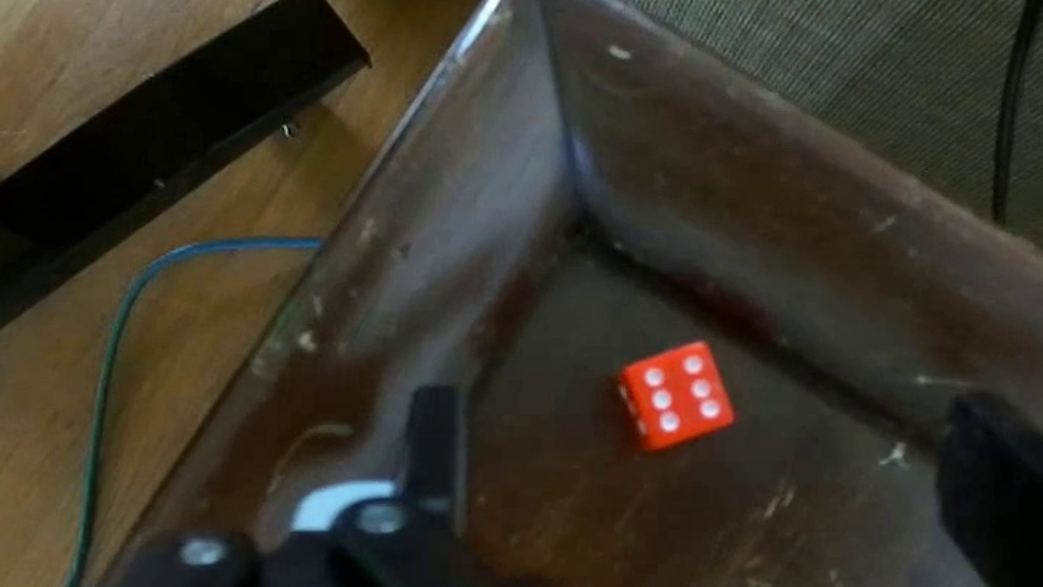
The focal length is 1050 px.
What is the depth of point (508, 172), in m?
0.18
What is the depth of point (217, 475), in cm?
16.2
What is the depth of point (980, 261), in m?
0.17
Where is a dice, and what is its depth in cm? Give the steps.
Pixel: (672, 388)
Edge pixels: (629, 412), (719, 381)
Apparent size = sqrt((719 - 629)**2 + (412 - 381)**2) = 95 px
Actual size ~ 1.6 cm
Depth = focal length * actual size / apparent size = 1050 * 1.6 / 95 = 17.7 cm
